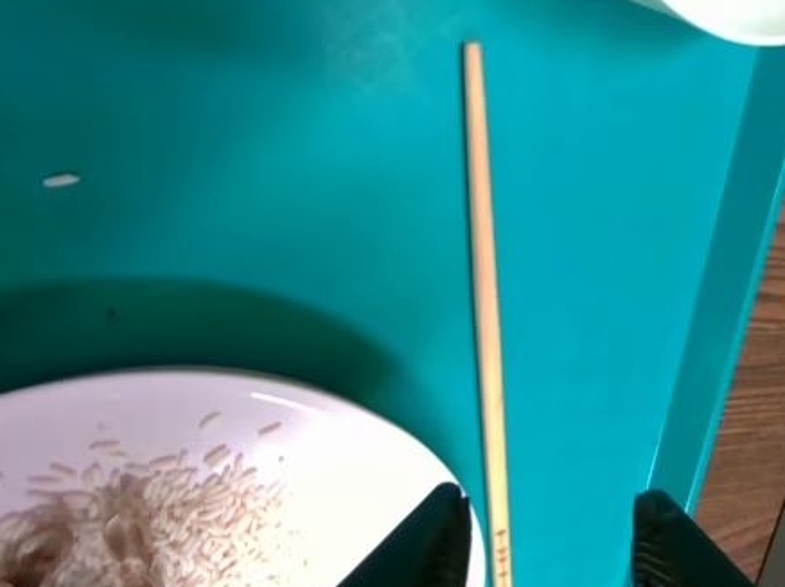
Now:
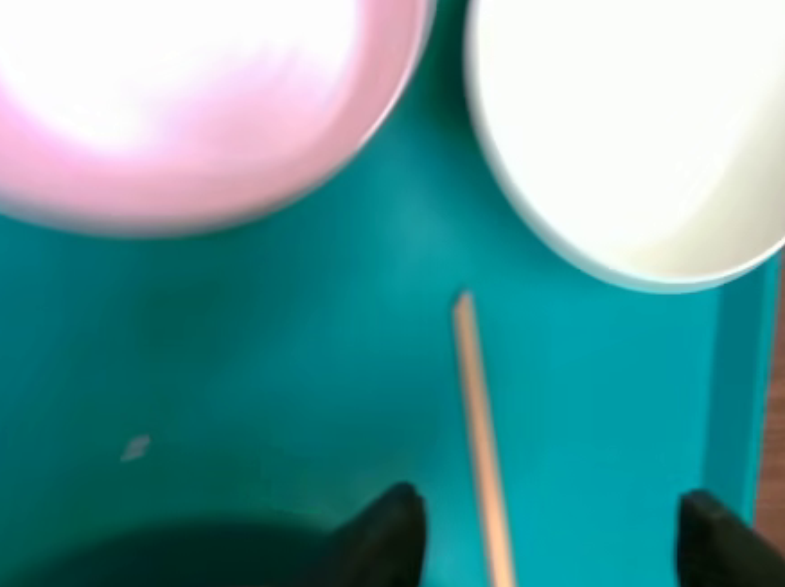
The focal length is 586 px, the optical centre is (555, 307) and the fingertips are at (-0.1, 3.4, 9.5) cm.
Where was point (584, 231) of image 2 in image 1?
out of view
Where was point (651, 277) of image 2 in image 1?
[711, 23]
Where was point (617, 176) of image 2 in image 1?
out of view
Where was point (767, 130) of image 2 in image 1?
out of view
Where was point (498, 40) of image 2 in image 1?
out of view
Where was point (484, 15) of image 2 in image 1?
out of view
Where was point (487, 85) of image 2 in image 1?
out of view
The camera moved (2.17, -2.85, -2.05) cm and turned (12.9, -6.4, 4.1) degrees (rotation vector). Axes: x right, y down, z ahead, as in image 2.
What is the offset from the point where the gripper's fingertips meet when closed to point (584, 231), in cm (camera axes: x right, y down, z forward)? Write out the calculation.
Match in image 1: out of view, so can't triangulate
Depth by eye ≈ 15.2 cm
Right of the camera = (x - centre x) × depth / focal length = (584 - 555) × 15.2 / 586 = 0.8 cm
Down from the camera = (y - centre y) × depth / focal length = (231 - 307) × 15.2 / 586 = -2.0 cm
Offset = (right, down, depth) - fingertips = (0.8, -2.0, 15.2) - (-0.1, 3.4, 9.5) = (0.9, -5.4, 5.7) cm
Is that point where the fingertips would close? no
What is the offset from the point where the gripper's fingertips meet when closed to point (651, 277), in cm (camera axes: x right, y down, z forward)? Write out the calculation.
Match in image 1: (711, 23)
Lens distortion: small
Corrected for the turn = (711, 23) rotated by (-12.9, 6.4, -4.1) degrees = (752, 154)
Disparity in y = 154 - 277 = -123 px
Pixels from centre = 154 - 307 = -153 px
Depth = (focal length × move down - pixels from centre × move ahead) / disparity = (586 × (-2.85) - (-153) × (-2.05)) / (-123) = (-1670.1 - 313.65) / (-123) = -1983.75 / (-123) = 16.1 cm
Right of the camera = (x - centre x) × depth / focal length = (651 - 555) × 16.1 / 586 = 2.6 cm
Down from the camera = (y - centre y) × depth / focal length = (277 - 307) × 16.1 / 586 = -0.8 cm
Offset = (right, down, depth) - fingertips = (2.6, -0.8, 16.1) - (-0.1, 3.4, 9.5) = (2.7, -4.2, 6.6) cm
Is that point where the fingertips would close? no
